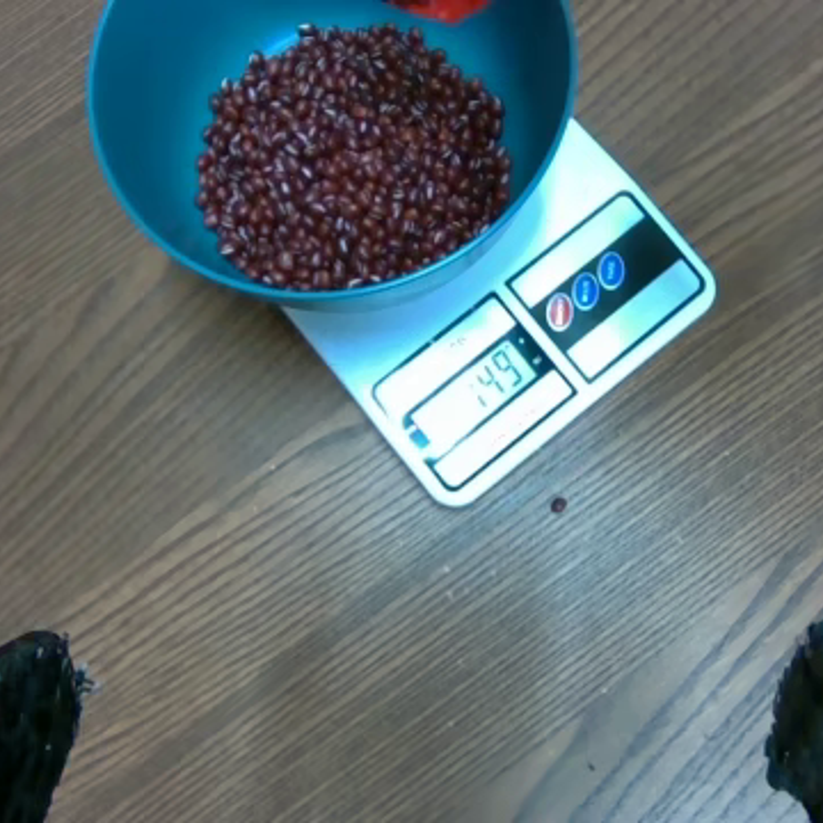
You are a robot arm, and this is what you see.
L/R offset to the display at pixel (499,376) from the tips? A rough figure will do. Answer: right 1 inch
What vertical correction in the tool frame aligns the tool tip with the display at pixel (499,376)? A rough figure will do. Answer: down 2 inches
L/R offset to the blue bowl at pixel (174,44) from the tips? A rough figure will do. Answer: left 4 inches
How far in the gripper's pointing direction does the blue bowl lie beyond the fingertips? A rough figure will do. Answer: approx. 10 inches
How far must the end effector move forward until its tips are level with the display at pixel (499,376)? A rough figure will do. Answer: approx. 8 inches
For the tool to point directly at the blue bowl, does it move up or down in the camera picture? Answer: up
